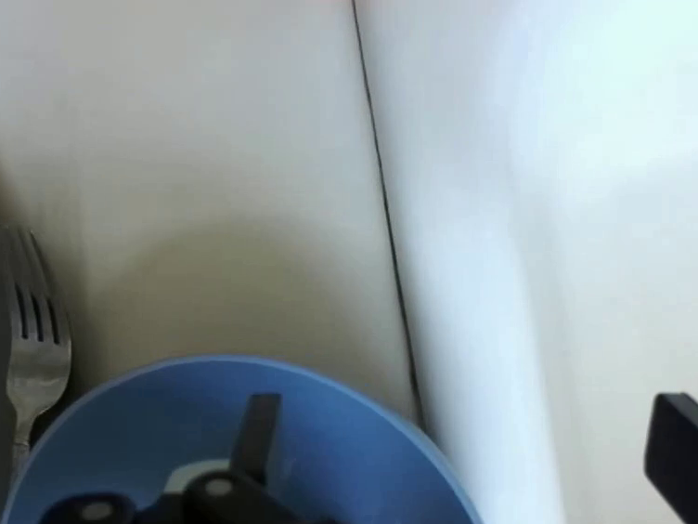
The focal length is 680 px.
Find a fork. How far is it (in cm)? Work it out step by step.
Location: (39, 348)
Edges: (12, 342), (71, 340)
Size in the image = sqrt((71 - 12)^2 + (342 - 340)^2) = 59 px
Actual size ≈ 2.4 cm
Distance = focal length * actual size / size in the image = 680 * 2.4 / 59 = 27.7 cm
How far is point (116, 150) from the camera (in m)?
0.275
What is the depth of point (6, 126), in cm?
28.3
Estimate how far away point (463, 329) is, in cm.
24.2
